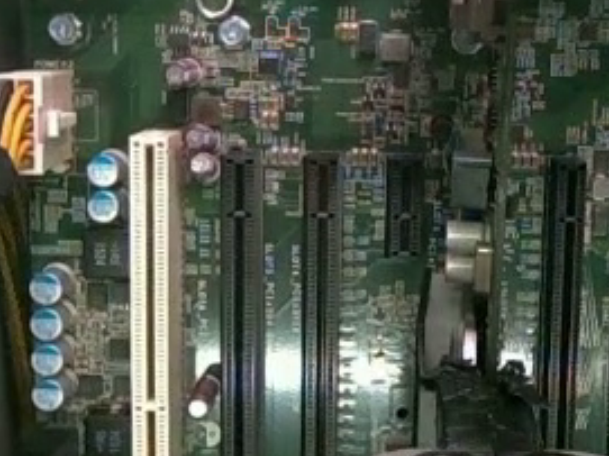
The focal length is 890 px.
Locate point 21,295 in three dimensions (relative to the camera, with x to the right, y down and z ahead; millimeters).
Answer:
(-70, 16, 238)

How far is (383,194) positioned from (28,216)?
90 millimetres

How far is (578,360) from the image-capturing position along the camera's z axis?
22.9cm

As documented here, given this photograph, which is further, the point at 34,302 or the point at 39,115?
the point at 34,302

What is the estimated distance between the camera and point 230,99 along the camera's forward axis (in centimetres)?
22.6

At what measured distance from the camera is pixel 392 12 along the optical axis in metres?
0.218

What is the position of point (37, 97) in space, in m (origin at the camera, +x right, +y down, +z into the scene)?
(-0.060, -0.030, 0.209)

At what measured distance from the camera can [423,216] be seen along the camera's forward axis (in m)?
0.226

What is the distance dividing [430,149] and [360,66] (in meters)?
0.028

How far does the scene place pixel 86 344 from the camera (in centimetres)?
24.1

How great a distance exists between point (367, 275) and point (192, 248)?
45mm

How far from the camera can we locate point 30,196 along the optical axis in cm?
23.6

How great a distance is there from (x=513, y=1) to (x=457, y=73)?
2.3cm

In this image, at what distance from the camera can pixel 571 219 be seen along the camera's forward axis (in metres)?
0.220

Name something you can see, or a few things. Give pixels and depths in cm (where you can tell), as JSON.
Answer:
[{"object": "gpu", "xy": [455, 302]}, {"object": "green motherboard", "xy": [401, 115], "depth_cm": 22.3}]

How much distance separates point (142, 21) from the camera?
22.4 cm
